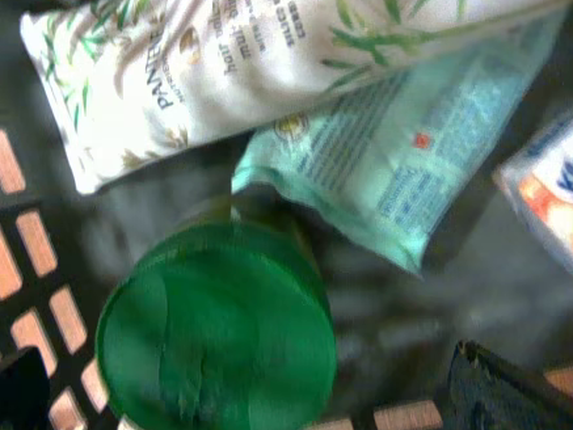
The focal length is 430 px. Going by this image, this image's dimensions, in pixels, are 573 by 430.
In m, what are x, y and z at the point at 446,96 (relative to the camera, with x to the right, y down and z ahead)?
(0.059, -0.044, 0.165)

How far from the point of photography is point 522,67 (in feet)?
0.544

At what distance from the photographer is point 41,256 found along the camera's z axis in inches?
6.84

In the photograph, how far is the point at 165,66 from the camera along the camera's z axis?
0.146m

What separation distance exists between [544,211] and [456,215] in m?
0.035

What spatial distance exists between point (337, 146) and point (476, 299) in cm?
10.7

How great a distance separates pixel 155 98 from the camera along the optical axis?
151 millimetres

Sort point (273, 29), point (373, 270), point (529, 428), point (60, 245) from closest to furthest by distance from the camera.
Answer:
point (529, 428)
point (273, 29)
point (60, 245)
point (373, 270)

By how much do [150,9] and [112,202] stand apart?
3.42 inches

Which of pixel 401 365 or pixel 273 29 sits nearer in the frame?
pixel 273 29

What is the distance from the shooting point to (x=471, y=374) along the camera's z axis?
0.293 ft

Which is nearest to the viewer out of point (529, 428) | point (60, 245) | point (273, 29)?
point (529, 428)

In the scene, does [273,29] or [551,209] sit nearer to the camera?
[273,29]

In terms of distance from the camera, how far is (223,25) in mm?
137

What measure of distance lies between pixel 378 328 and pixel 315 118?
0.109 meters

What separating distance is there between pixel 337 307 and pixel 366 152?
0.080m

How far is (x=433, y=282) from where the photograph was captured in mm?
210

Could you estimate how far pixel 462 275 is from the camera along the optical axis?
0.687 feet

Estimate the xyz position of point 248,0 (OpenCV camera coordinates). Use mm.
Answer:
(-12, -68, 134)

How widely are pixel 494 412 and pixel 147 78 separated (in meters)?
0.140

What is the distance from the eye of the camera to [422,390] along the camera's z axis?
21.7 cm

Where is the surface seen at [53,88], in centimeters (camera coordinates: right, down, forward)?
(-9.9, -5.4, 17.2)

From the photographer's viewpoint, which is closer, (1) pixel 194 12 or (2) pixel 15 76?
(1) pixel 194 12
